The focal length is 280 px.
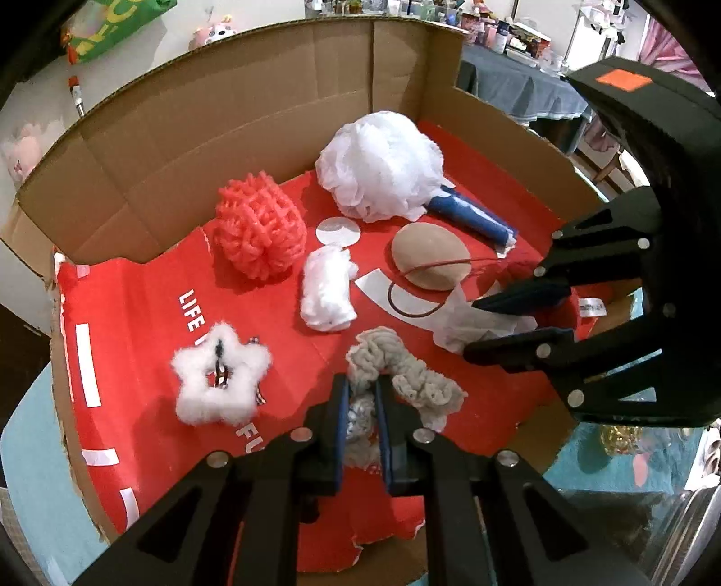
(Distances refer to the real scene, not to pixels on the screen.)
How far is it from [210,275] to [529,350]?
0.202 m

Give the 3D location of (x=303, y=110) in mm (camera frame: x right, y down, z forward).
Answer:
(-44, -155, 167)

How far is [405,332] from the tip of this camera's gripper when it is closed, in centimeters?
4.6

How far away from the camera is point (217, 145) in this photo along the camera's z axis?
0.492 ft

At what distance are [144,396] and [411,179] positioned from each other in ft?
0.708

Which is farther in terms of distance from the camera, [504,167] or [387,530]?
[504,167]

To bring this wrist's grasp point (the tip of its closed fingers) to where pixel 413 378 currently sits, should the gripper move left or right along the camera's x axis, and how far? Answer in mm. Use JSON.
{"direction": "right", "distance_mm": 22}

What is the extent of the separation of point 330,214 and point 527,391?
0.184 metres

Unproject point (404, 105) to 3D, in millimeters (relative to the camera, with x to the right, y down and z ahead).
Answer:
(42, -199, 208)

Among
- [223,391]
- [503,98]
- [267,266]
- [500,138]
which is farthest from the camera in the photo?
[503,98]

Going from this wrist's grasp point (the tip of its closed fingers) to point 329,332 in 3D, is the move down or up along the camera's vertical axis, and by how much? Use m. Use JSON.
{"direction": "up", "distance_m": 0.023}

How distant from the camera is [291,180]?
21.7 centimetres

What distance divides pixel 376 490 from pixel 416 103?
0.317 m

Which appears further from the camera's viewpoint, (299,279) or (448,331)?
(299,279)

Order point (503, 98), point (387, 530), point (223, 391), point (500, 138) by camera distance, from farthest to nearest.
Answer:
point (503, 98) > point (500, 138) > point (223, 391) > point (387, 530)

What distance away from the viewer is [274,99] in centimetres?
14.6

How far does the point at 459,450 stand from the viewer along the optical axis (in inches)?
2.78

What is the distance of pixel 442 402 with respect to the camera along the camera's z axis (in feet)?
0.369

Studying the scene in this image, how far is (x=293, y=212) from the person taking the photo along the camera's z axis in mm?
139

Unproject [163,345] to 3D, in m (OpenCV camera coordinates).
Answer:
(-0.133, 0.022, 0.151)

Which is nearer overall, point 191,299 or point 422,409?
point 422,409

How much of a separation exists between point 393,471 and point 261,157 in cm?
22.0

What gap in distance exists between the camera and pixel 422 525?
101mm

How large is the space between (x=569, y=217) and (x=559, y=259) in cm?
9.8

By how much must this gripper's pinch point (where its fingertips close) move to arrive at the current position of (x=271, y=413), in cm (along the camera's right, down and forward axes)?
(-4.9, 2.1, 0.9)

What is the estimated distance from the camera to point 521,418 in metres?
0.134

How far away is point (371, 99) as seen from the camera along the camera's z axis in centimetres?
18.8
